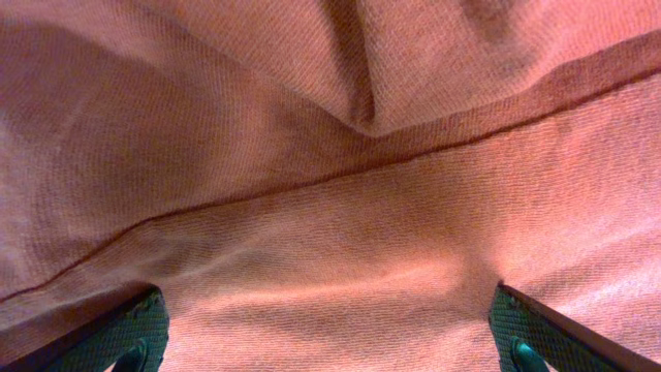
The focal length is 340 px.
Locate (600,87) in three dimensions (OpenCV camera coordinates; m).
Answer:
(0.064, -0.024, 0.079)

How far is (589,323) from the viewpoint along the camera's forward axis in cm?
10.3

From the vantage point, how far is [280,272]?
0.092 meters

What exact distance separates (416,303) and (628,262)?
0.202ft

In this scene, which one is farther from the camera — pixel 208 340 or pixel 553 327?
pixel 208 340

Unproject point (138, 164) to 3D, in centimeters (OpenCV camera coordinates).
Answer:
(-4.7, -0.5, 8.2)

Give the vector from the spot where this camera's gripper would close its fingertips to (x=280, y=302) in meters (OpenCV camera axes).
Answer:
(-0.015, 0.001, 0.005)

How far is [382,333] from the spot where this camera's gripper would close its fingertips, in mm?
22

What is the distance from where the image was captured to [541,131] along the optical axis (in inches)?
3.20

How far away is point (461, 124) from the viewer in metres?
0.082

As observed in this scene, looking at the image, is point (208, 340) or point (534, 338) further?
point (208, 340)

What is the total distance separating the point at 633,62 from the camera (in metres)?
0.078

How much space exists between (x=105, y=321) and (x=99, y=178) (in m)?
0.034

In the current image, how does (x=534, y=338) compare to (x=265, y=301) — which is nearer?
(x=534, y=338)

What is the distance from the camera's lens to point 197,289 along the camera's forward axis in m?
0.096

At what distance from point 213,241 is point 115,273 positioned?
0.030 meters

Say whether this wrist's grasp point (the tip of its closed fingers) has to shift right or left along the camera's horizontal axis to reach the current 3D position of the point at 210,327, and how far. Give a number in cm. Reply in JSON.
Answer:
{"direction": "left", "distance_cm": 3.7}

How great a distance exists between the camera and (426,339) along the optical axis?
104 millimetres

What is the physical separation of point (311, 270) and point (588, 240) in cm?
7.7

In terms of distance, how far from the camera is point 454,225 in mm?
87

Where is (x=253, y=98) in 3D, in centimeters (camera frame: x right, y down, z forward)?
(-1.8, -2.0, 7.8)

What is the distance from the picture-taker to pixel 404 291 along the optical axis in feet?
0.326

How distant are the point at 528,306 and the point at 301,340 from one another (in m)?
0.065

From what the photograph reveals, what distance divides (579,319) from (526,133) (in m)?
0.065
